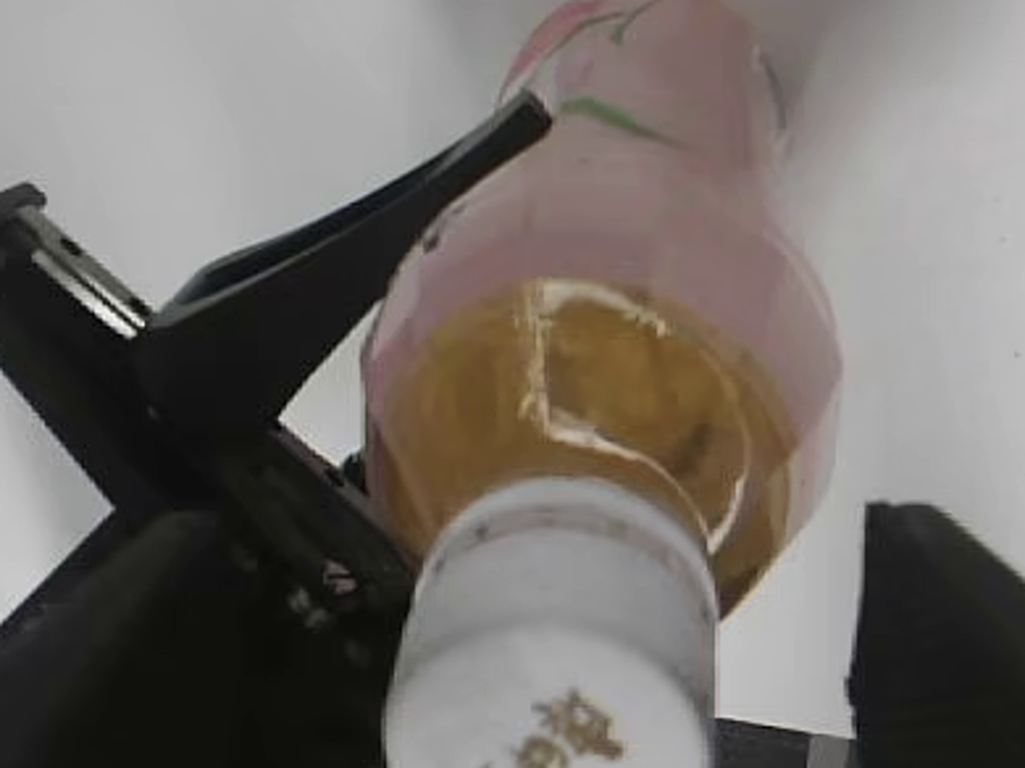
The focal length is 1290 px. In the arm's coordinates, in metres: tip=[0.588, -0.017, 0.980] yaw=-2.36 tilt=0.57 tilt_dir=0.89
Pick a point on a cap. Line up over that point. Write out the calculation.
Cap: at (553, 677)
Where the gripper would land: (546, 603)
Gap right in the image ≈ 0.004 m
Gap up in the image ≈ -0.004 m
Image right, in the arm's axes = (cos(yaw), sin(yaw)) = (cos(-2.36), sin(-2.36)) = (-0.710, -0.704)
Image up, in the arm's axes = (-sin(yaw), cos(yaw)) = (0.704, -0.710)
Move = gap right * image right + gap up * image up = 0.004 * (-0.710, -0.704) + (-0.004) * (0.704, -0.710) = (-0.006, 0.000) m
Goal = tip + move = (0.588, -0.017) + (-0.006, 0.000) = (0.582, -0.017) m
Length of the move = sqrt((-0.006)^2 + 0.000^2) = 0.006 m
Lined up before the move (within 0.02 m)? 0.006 < 0.02, so yes
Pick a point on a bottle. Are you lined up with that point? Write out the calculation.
Bottle: at (632, 332)
Where the gripper would land: (546, 603)
Gap right in the image ≈ -0.011 m, after correcting for the viewing angle (in raw pixels, the point is right of the landing spot)
Gap up in the image ≈ 0.011 m
Image right, in the arm's axes = (cos(yaw), sin(yaw)) = (cos(-2.36), sin(-2.36)) = (-0.710, -0.704)
Image up, in the arm's axes = (-sin(yaw), cos(yaw)) = (0.704, -0.710)
Move = gap right * image right + gap up * image up = -0.011 * (-0.710, -0.704) + 0.011 * (0.704, -0.710) = (0.016, 0.000) m
Goal = tip + move = (0.588, -0.017) + (0.016, 0.000) = (0.604, -0.017) m
Length of the move = sqrt(0.016^2 + 0.000^2) = 0.016 m
Lined up (within 0.02 m)? 0.016 < 0.02, so yes
